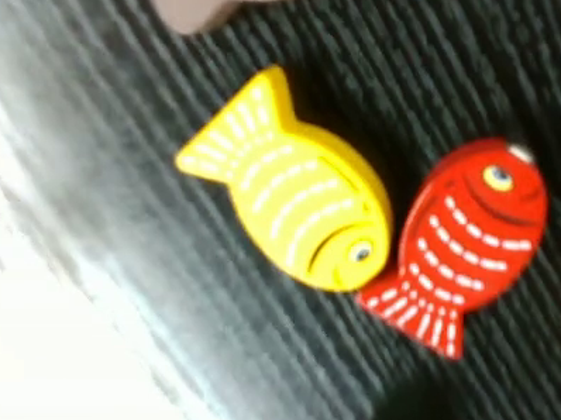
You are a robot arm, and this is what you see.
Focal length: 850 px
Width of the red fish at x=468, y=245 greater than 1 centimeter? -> yes
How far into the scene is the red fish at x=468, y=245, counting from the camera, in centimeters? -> roughly 15.6 centimeters
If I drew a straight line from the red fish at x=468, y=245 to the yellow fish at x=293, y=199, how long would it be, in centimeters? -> roughly 3.3 centimeters
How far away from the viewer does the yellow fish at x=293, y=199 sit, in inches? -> roughly 6.1 inches
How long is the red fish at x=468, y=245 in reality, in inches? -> roughly 1.6 inches
